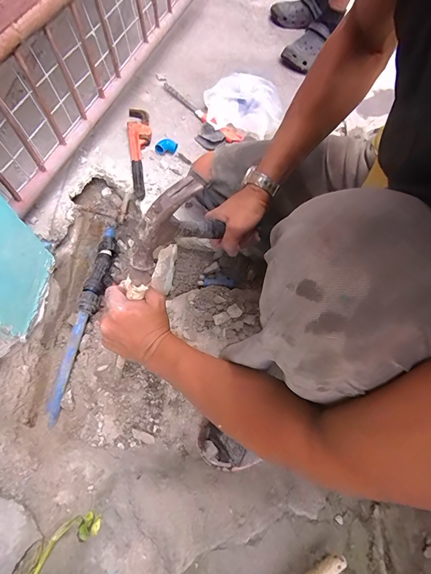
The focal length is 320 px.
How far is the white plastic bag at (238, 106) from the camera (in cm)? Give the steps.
Opposite edges: (205, 106), (283, 106)
Actual size ≈ 20.2 cm
Size in the image = 283 − 205 = 78 px
Depth = focal length × actual size / size in the image = 320 × 20.2 / 78 = 82.9 cm
